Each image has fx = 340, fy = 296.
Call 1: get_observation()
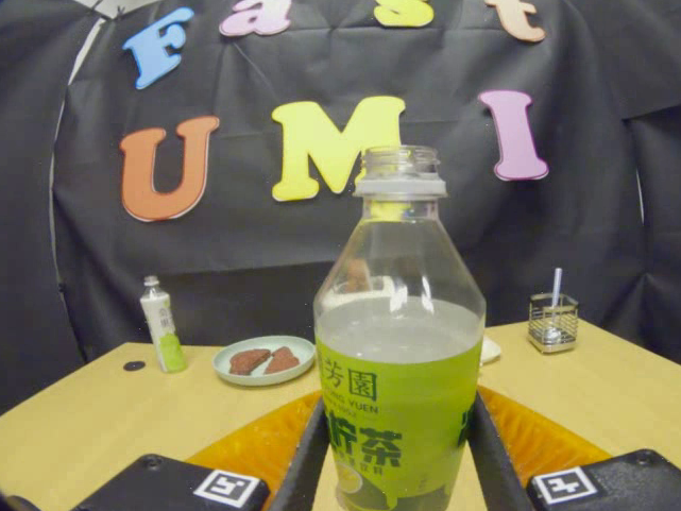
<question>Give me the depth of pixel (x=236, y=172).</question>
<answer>approximately 0.793 metres</answer>
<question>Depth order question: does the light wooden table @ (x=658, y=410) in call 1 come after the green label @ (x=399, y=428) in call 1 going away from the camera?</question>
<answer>yes</answer>
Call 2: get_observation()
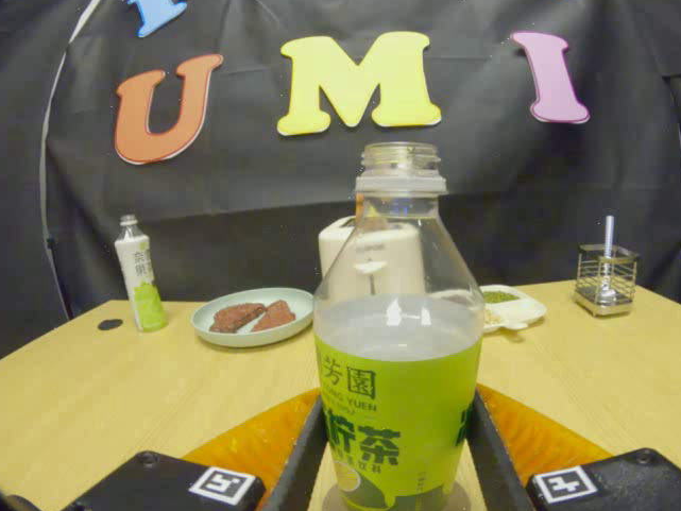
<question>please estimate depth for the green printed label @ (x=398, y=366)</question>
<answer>approximately 0.098 metres</answer>
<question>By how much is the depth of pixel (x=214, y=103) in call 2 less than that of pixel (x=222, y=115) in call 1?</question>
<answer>0.137 metres</answer>
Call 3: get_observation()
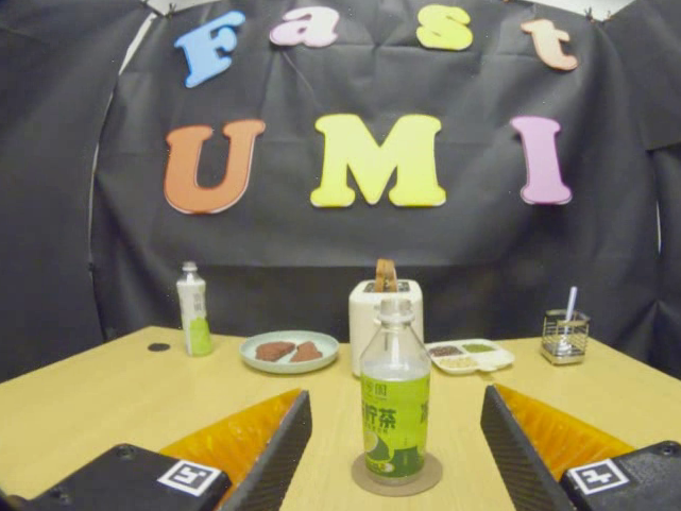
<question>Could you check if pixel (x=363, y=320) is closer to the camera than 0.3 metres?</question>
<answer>no</answer>
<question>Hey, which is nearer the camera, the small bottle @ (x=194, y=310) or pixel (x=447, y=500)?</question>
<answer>pixel (x=447, y=500)</answer>
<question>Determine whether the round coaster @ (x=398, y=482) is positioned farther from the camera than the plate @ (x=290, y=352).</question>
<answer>no</answer>
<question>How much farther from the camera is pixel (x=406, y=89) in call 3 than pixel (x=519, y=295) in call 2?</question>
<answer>0.340 metres</answer>
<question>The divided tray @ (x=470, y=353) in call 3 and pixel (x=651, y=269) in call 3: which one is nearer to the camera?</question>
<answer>the divided tray @ (x=470, y=353) in call 3</answer>
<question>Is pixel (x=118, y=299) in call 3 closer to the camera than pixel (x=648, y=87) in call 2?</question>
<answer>no</answer>
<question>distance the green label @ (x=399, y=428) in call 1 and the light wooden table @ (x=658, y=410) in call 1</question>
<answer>approximately 0.431 metres</answer>
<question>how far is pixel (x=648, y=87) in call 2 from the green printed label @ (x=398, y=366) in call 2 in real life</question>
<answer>approximately 1.045 metres</answer>
